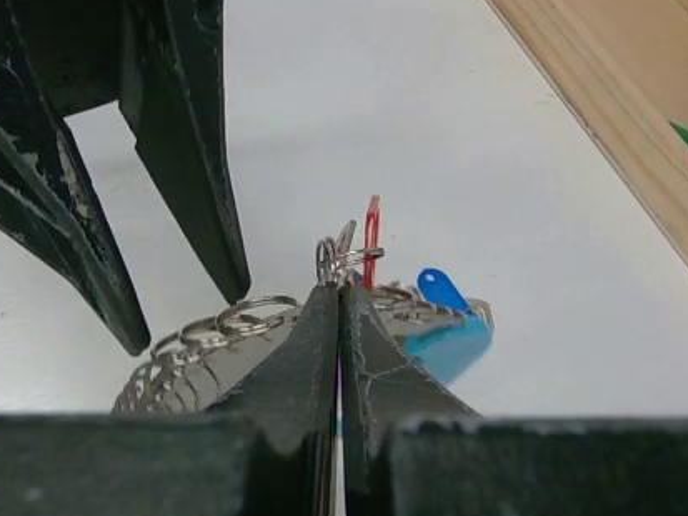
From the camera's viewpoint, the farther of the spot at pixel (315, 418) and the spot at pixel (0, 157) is the spot at pixel (0, 157).
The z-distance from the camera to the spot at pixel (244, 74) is 48 centimetres.
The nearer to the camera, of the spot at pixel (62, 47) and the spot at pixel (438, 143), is the spot at pixel (62, 47).
